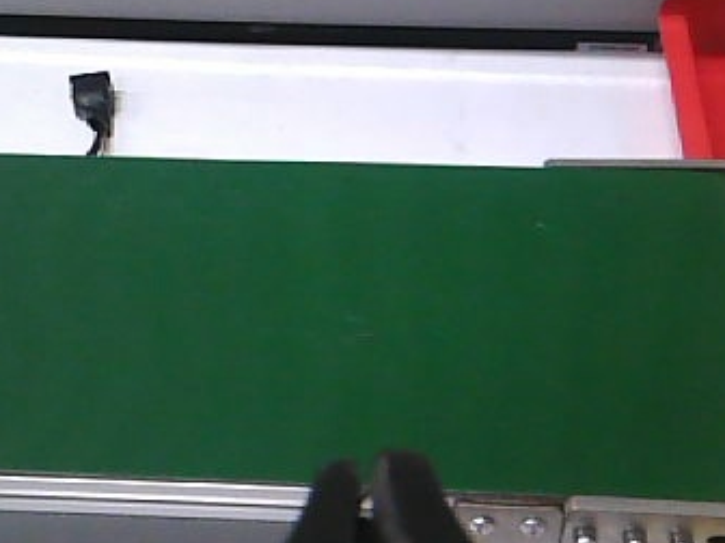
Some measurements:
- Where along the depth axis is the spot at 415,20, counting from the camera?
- It's roughly 23.3 inches from the lens.
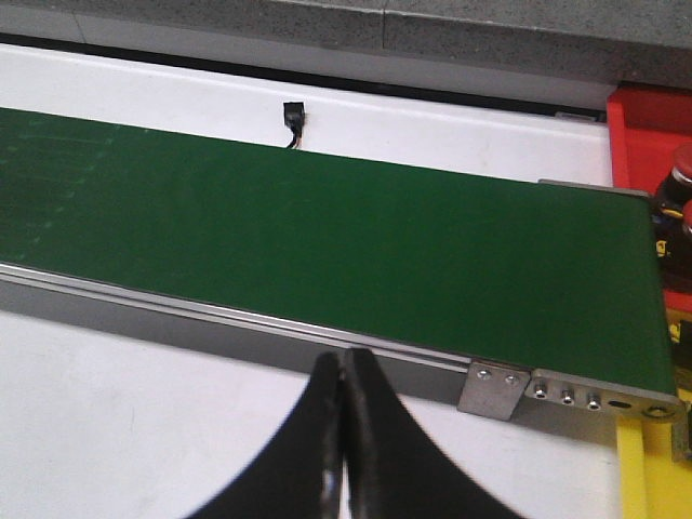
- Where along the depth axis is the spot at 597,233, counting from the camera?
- It's roughly 14.0 inches from the lens.
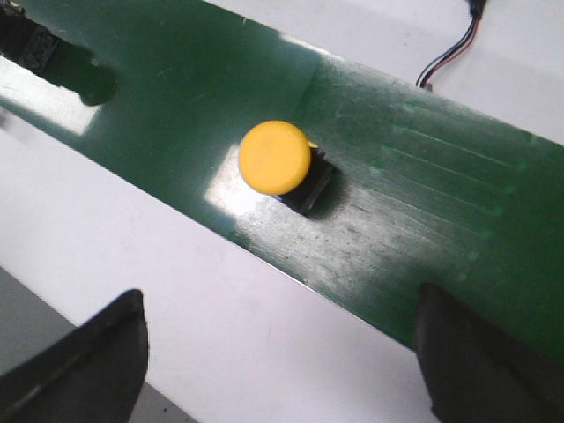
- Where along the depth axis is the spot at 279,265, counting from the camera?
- It's roughly 11.1 inches from the lens.
